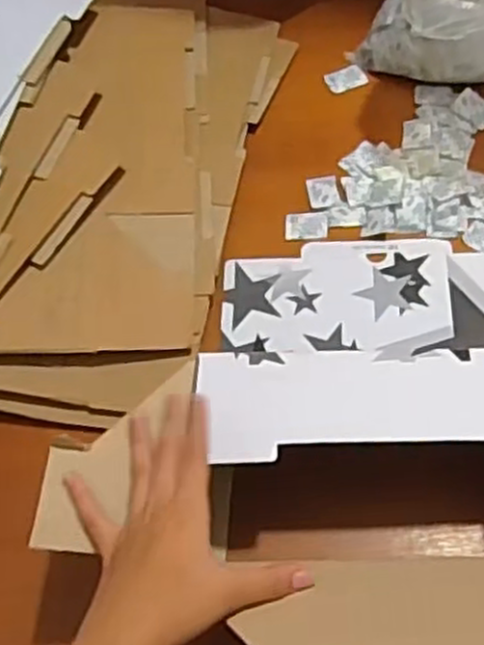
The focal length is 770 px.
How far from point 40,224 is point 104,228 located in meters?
0.054

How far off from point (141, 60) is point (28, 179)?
0.187 m

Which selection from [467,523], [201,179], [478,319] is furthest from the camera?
[201,179]

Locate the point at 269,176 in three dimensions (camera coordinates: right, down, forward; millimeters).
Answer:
(28, -143, 751)

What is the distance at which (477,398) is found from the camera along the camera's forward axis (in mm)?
517

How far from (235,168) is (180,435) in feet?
1.108

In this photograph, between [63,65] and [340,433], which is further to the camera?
[63,65]

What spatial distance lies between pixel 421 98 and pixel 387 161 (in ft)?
0.338

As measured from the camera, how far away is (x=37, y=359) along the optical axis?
662mm

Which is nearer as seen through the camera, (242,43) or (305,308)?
(305,308)

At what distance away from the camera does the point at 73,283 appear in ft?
2.214

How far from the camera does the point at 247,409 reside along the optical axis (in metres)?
0.528

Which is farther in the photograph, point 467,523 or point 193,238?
point 193,238

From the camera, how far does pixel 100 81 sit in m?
0.763

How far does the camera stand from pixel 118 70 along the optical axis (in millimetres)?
775

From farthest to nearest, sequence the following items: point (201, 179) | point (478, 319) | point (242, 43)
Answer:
1. point (242, 43)
2. point (201, 179)
3. point (478, 319)

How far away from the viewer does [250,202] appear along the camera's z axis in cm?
73.6

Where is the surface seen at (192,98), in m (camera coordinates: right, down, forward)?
(-0.048, -0.225, 0.778)

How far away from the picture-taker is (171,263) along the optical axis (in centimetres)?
69.1

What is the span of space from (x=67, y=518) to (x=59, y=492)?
0.056 feet

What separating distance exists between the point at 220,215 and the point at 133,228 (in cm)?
8.1

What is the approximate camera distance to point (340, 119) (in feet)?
2.594

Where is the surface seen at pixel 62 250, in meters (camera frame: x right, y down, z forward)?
(-0.153, -0.063, 0.686)
